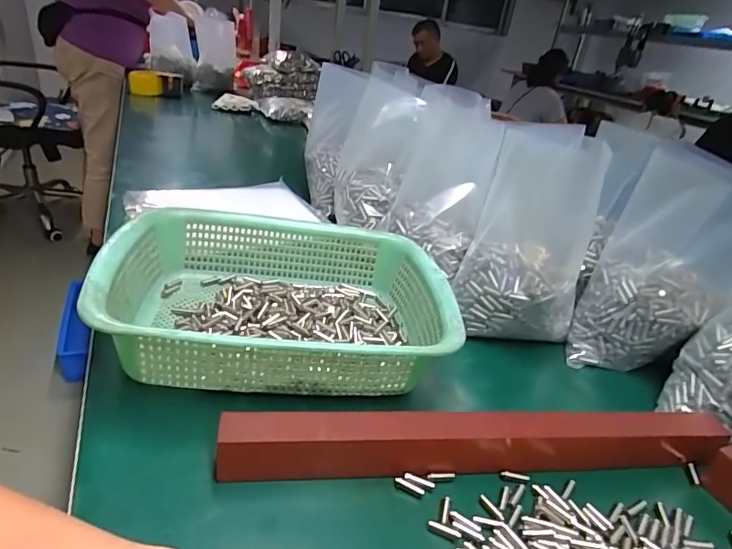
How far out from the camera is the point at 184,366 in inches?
13.82

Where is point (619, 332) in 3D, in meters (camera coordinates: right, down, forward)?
(0.259, 0.059, 0.484)

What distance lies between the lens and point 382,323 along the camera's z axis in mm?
490

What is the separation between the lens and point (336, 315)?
0.454 m

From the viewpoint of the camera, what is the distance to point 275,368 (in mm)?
361

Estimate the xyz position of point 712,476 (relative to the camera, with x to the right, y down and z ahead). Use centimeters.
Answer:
(26.6, 15.4, 36.4)

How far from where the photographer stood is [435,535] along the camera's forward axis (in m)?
0.304

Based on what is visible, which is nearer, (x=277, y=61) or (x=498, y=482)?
(x=498, y=482)

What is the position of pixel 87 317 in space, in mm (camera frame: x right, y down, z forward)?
(-186, 29, 317)

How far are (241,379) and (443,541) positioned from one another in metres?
0.182

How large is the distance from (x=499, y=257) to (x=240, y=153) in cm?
121.3

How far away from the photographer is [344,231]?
0.528 metres

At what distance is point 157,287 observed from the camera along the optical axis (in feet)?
1.540

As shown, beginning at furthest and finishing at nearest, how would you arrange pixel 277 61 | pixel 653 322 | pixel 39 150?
1. pixel 39 150
2. pixel 277 61
3. pixel 653 322

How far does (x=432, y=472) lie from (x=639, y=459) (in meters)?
0.177

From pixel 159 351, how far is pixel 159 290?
0.478 feet

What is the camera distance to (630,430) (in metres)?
0.368

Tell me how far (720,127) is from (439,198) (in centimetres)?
211.0

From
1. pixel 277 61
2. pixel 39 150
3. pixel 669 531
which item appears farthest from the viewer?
pixel 39 150

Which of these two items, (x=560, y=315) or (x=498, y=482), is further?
(x=560, y=315)

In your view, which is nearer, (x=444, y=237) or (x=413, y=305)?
(x=413, y=305)

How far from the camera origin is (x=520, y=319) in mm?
488

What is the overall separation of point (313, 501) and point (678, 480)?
0.968 ft
